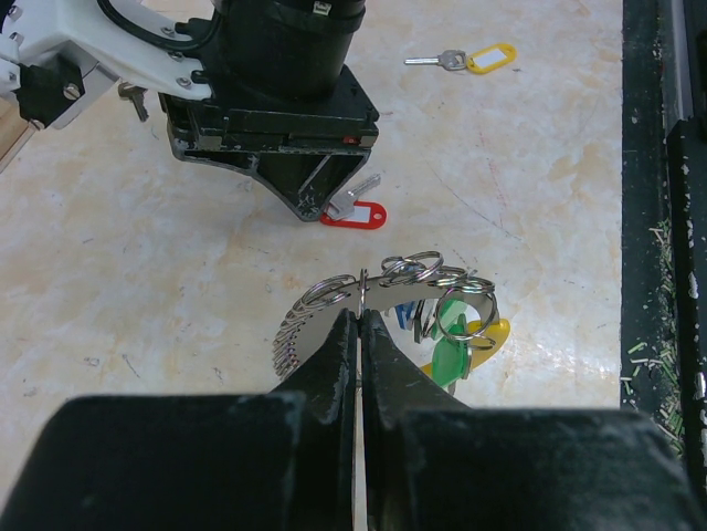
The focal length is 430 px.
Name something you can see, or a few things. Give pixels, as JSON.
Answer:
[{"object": "keyring", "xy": [411, 269]}]

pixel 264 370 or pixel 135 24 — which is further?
pixel 264 370

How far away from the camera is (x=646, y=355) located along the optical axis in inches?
10.55

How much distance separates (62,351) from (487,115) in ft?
1.13

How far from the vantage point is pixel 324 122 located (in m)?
0.20

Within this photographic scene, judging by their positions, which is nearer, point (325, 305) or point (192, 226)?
point (325, 305)

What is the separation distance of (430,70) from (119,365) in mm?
326

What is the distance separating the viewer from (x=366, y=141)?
8.60 inches

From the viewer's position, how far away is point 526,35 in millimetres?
383

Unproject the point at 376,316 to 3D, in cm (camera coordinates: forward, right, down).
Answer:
(14.1, 0.6, 1.6)

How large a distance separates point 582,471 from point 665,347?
300mm

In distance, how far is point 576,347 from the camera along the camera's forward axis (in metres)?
0.26

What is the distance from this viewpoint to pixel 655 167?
33.0 cm

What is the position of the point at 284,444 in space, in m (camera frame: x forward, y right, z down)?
(0.032, -0.006, 0.013)

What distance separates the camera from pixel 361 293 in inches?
5.77

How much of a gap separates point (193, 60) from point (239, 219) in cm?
13.8

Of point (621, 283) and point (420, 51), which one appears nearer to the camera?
point (621, 283)

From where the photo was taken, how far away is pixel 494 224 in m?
0.30
